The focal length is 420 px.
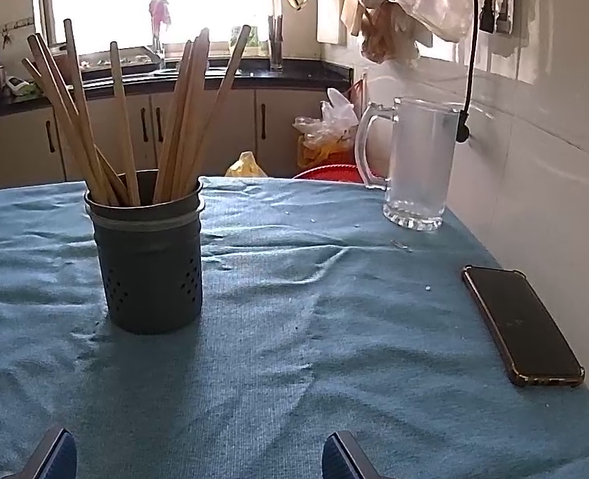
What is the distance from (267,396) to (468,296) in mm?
233

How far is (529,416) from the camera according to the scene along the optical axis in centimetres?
25.2

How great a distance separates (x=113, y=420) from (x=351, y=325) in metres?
0.190

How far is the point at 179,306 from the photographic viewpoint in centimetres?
29.0

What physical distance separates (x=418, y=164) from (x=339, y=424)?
1.138 ft

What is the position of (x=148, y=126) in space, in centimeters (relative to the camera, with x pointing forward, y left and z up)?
(143.1, 50.0, 42.5)

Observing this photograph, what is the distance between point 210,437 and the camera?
215mm

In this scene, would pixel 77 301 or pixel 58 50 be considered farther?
pixel 58 50

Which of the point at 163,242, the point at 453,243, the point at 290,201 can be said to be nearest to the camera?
the point at 163,242

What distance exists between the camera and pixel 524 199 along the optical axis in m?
0.562

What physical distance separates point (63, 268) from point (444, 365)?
34.6 centimetres

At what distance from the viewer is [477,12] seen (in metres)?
0.597

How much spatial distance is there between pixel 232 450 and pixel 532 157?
559 mm

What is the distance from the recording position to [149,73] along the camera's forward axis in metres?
1.720

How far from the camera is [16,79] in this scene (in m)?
1.653

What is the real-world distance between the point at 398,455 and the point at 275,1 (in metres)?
1.951

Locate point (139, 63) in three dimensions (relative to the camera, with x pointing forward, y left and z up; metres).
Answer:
(1.805, 0.679, 0.870)

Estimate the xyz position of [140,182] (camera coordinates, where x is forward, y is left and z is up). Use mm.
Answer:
(305, 114, 46)

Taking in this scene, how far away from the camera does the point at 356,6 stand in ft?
3.190

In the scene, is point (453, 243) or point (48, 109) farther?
point (48, 109)

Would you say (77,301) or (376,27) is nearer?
(77,301)

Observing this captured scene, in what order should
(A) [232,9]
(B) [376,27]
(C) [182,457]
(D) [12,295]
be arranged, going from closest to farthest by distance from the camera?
(C) [182,457]
(D) [12,295]
(B) [376,27]
(A) [232,9]

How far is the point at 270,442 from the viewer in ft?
0.713
